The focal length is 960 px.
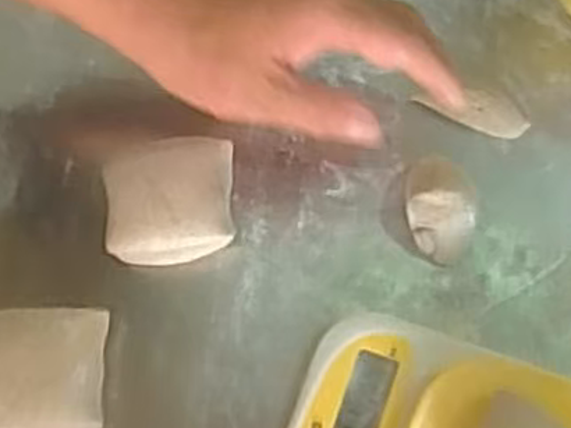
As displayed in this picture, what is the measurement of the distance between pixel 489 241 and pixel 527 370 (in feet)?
0.26

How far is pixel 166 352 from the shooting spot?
518 millimetres

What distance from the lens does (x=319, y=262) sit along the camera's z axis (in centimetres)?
51.7

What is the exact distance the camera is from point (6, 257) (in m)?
0.53

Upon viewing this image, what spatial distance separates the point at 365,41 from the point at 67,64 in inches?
8.20

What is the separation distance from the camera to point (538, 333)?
49.9 centimetres

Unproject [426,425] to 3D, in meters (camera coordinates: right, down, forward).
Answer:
(0.067, 0.100, 0.462)

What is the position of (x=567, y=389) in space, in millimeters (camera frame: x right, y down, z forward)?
(134, 83, 456)

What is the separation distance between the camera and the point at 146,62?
1.332 feet

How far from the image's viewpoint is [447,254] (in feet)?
1.67

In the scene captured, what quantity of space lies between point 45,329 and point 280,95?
0.17 metres

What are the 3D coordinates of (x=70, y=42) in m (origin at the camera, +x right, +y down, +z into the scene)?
(-0.120, -0.097, 0.548)

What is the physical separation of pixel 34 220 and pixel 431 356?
22.1 cm

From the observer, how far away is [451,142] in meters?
0.52

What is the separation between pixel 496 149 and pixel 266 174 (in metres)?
0.13

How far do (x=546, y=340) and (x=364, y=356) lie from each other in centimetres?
9.6

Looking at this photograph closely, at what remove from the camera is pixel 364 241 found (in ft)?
1.70

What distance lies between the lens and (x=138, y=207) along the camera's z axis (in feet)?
1.60
